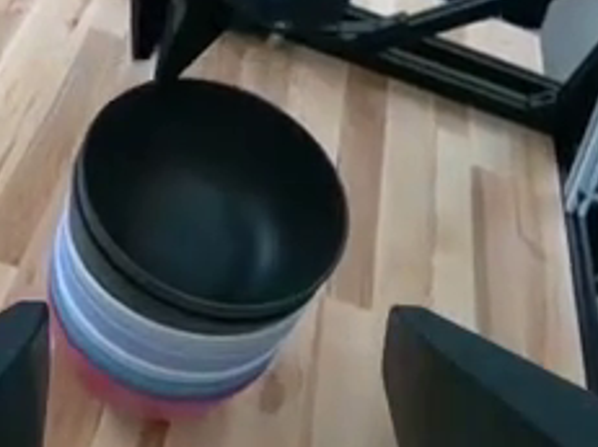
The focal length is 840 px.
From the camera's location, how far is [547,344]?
2.428 feet

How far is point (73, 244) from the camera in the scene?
0.43 meters

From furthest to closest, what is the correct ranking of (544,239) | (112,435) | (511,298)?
(544,239)
(511,298)
(112,435)

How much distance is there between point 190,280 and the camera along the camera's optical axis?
41.5 cm

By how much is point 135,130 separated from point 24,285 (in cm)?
20.6

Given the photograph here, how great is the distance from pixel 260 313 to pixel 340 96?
0.47 m

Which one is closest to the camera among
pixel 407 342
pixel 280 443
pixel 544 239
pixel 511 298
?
pixel 407 342

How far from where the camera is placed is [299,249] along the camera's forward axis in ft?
1.42

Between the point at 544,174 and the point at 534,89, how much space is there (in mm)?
114

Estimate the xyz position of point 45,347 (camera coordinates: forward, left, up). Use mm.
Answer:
(104, 32, -16)

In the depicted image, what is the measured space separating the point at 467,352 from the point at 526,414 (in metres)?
0.01

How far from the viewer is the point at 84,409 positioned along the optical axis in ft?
1.75

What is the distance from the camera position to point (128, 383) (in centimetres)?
45.4

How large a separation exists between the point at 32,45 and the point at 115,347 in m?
0.40

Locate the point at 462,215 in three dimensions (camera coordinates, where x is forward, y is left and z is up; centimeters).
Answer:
(80.7, -14.5, 0.8)

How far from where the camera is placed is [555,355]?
0.74m

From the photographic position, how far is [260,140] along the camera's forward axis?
443 mm

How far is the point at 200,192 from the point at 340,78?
1.502ft

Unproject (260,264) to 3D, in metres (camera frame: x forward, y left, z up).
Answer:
(0.433, 0.021, -0.021)

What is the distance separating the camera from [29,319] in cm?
9.8

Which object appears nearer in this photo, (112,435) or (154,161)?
(154,161)

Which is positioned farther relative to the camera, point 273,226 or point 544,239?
point 544,239
